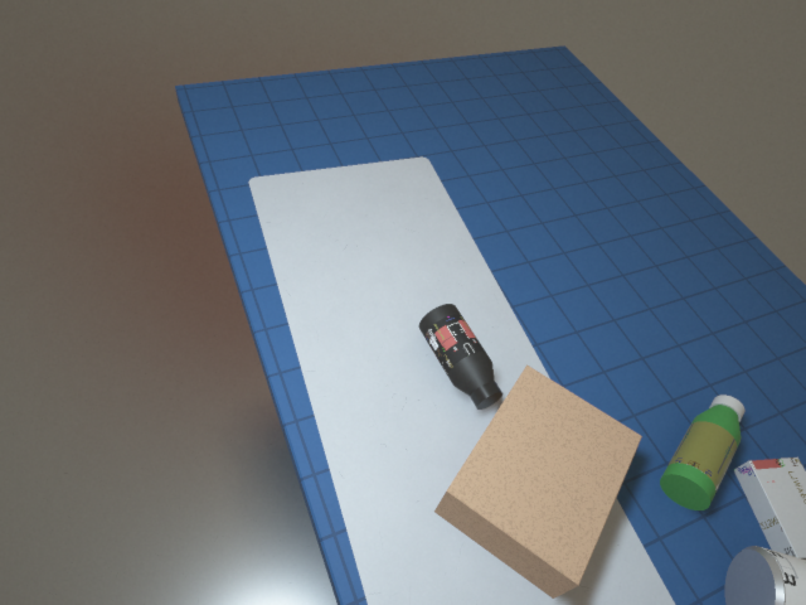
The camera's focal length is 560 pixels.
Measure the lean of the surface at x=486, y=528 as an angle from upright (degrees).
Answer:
1 degree.
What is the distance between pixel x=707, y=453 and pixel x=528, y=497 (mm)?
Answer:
194 millimeters.
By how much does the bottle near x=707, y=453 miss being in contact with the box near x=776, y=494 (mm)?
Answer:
14 millimeters.
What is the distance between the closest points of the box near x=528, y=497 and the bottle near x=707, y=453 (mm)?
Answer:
39 millimeters.
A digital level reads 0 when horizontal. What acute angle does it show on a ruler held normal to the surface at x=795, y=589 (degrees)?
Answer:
88 degrees.
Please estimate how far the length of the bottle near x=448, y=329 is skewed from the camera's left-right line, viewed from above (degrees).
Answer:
63 degrees.
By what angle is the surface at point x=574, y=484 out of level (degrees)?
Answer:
0 degrees.
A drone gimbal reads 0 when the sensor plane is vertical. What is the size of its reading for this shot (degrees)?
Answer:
52 degrees.
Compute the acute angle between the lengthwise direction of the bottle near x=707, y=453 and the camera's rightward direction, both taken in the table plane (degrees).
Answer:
50 degrees.
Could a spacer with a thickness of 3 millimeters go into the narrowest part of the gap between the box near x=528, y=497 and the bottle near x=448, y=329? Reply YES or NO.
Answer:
YES.
